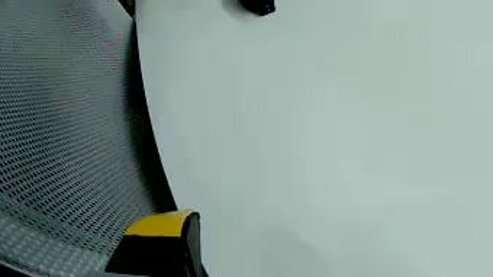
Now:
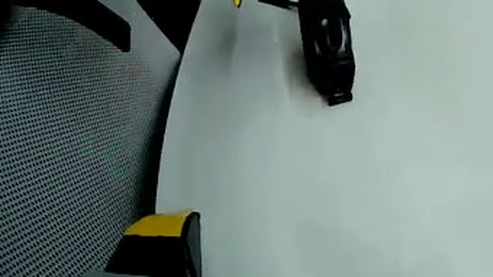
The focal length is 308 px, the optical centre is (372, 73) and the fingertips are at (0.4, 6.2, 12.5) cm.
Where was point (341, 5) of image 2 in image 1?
out of view
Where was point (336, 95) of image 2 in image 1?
[264, 7]
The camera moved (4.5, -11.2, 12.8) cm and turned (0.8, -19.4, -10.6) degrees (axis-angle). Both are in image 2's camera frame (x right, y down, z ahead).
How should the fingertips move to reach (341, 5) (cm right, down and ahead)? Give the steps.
In image 1: out of view, so can't triangulate
Depth by eye ~ 27.8 cm
Right of the camera ~ -2.8 cm
Down from the camera ~ -6.3 cm
Offset = (right, down, depth) - fingertips = (-2.8, -6.3, 27.8) - (0.4, 6.2, 12.5) = (-3.2, -12.5, 15.3) cm
If I closed now, would that point be between the fingertips? no
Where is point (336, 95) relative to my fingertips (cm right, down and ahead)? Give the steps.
In image 1: (264, 7)
Lens distortion: small
Corrected for the turn = (264, 7) rotated by (-0.8, 19.4, 10.6) degrees = (385, 6)
Shift in y = 6 - 95 = -89 px
Pixels from centre = 6 - 73 = -67 px
Depth = (focal length * move down - pixels from centre * move ahead) / shift = (308 * (-11.2) - (-67) * 12.8) / (-89) = (-3449.6 - (-857.6)) / (-89) = -2592 / (-89) = 29.1 cm
Right of the camera = (x - centre x) * depth / focal length = (336 - 372) * 29.1 / 308 = -3.4 cm
Down from the camera = (y - centre y) * depth / focal length = (95 - 73) * 29.1 / 308 = 2.1 cm
Offset = (right, down, depth) - fingertips = (-3.4, 2.1, 29.1) - (0.4, 6.2, 12.5) = (-3.8, -4.1, 16.6) cm
If I closed now, would that point be between the fingertips? no
